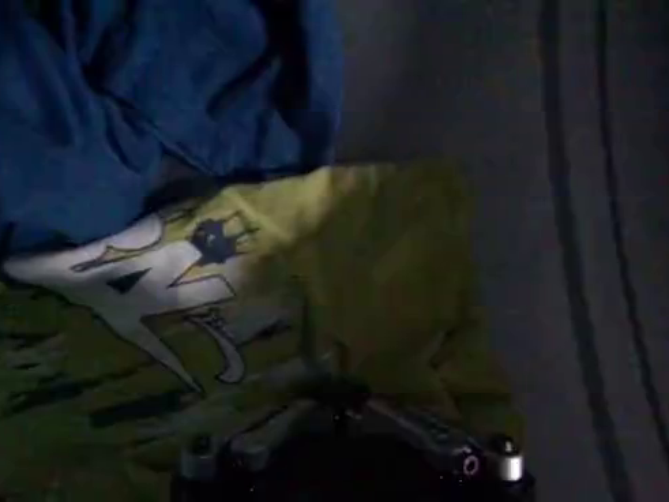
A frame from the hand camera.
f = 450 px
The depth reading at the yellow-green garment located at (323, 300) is 17.0 centimetres.
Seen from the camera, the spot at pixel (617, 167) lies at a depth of 18.2 centimetres.
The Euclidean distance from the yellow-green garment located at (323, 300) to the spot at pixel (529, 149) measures 10.3 centimetres.
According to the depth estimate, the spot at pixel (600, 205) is 18.3 centimetres from the camera.
